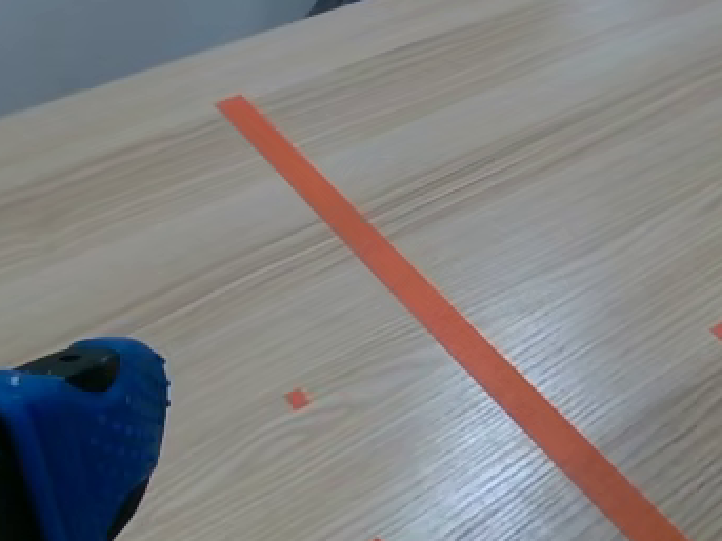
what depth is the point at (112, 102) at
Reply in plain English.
The picture puts the point at (112, 102) at a depth of 21.8 inches.
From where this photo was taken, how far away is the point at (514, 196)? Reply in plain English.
The depth of the point at (514, 196) is 18.7 inches.
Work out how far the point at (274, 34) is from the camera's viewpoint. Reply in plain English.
Measured from the camera, the point at (274, 34) is 24.0 inches away.
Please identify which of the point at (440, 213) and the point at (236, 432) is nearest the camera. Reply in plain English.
In this photo, of the point at (440, 213) and the point at (236, 432), the one closer to the camera is the point at (236, 432).
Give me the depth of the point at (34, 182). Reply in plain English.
In this image, the depth of the point at (34, 182) is roughly 19.5 inches.
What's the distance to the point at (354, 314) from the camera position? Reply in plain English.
The point at (354, 314) appears at a camera distance of 16.3 inches.
